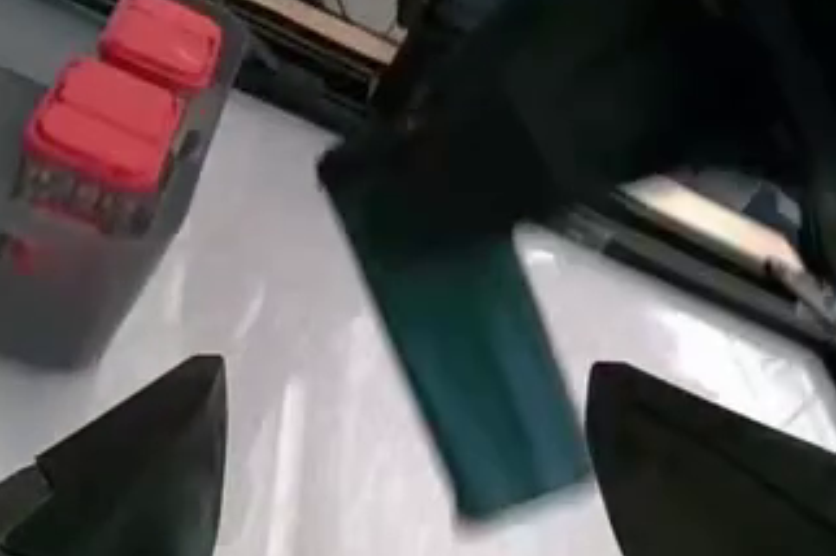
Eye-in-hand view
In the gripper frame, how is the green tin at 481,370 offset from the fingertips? 1.8 centimetres right; 2.6 centimetres down; 5.2 centimetres forward
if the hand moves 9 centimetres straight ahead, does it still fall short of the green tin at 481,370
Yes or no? no
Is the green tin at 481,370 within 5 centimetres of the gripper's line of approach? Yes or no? yes
